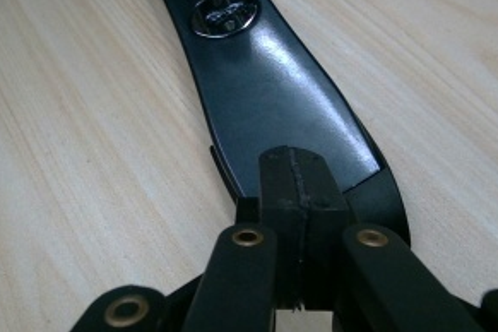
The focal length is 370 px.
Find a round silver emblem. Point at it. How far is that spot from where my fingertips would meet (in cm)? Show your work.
Where the fingertips would meet: pixel (285, 178), depth: about 11.2 cm
Round silver emblem: pixel (226, 12), depth: about 14.7 cm
Ahead = object depth - fingertip depth = 14.7 - 11.2 = 3.5 cm
Right of the fingertips: about -2.0 cm
Down from the fingertips: about -6.4 cm
Straight-line distance = sqrt(ahead^2 + right^2 + down^2) = sqrt(3.5^2 + (-2.0)^2 + (-6.4)^2) = 7.6 cm
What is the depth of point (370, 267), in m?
0.062
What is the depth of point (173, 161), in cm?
13.8
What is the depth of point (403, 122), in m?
0.134
